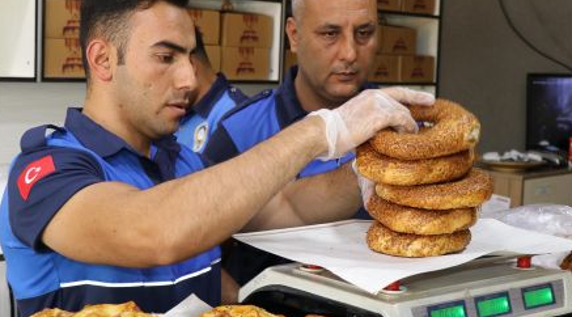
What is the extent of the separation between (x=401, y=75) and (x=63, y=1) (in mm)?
2417

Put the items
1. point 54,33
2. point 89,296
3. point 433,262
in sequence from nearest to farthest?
point 433,262, point 89,296, point 54,33

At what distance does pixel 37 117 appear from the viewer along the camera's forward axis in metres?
3.92

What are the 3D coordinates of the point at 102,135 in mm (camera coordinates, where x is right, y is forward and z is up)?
(-383, 1728, 48)

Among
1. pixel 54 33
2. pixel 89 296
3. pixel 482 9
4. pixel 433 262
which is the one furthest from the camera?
pixel 482 9

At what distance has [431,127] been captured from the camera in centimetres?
156

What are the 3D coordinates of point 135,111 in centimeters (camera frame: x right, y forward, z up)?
(-32, 175, 10)

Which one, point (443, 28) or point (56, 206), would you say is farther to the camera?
point (443, 28)

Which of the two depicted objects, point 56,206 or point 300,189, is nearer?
point 56,206

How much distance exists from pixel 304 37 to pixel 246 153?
3.34 feet

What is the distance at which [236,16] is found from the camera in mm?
4185

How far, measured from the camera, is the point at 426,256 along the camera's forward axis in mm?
1429

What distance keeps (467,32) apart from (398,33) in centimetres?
63

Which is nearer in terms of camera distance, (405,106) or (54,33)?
(405,106)

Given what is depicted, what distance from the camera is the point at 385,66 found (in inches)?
202

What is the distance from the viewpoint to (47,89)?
12.9 feet

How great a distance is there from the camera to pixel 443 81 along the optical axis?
5741 millimetres

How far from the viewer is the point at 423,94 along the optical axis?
168 centimetres

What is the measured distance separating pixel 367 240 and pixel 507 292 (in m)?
0.27

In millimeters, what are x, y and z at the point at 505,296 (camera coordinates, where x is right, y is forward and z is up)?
(378, 1396, -237)

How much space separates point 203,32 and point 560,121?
2.32 m

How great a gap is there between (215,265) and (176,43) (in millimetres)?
496

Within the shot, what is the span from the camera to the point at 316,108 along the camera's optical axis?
2510 mm
